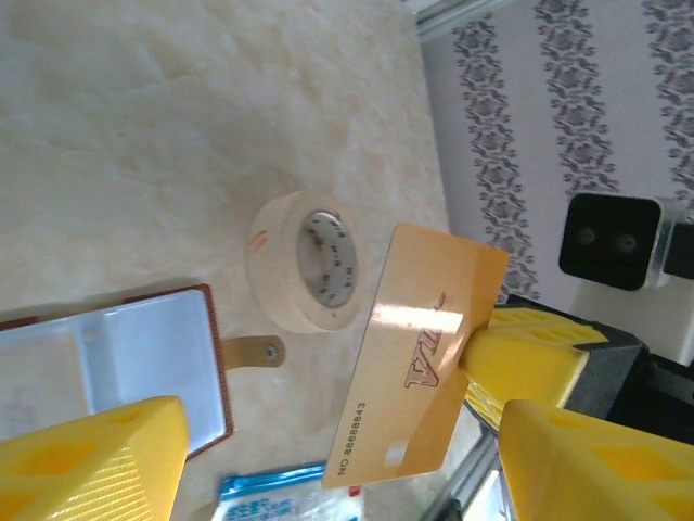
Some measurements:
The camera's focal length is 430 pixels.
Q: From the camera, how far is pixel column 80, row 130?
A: 23.6cm
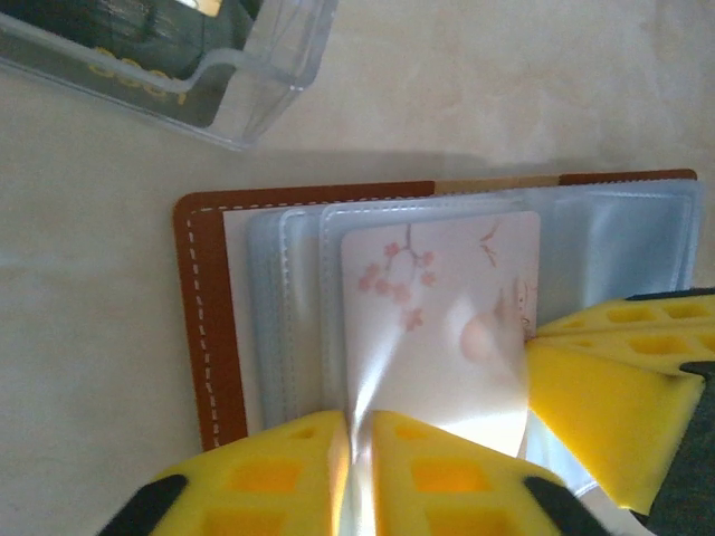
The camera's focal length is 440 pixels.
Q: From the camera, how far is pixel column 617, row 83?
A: 13.8cm
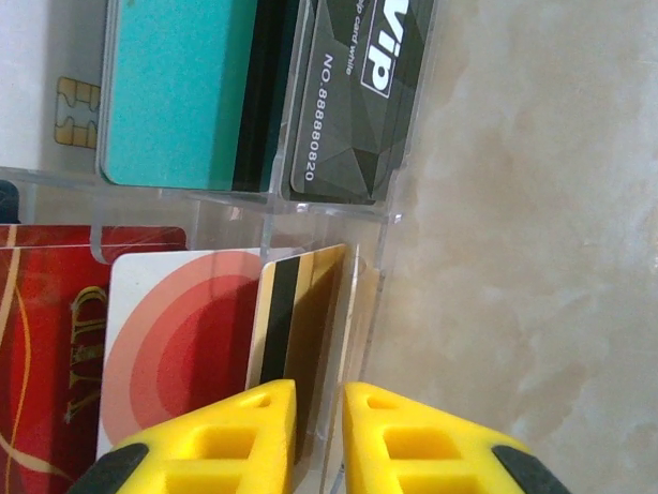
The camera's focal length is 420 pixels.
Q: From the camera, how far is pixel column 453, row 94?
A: 13.0cm
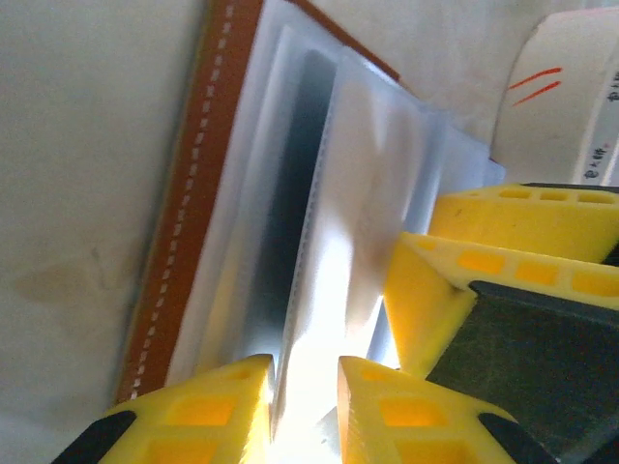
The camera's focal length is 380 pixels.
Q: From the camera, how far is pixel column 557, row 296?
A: 7.5cm
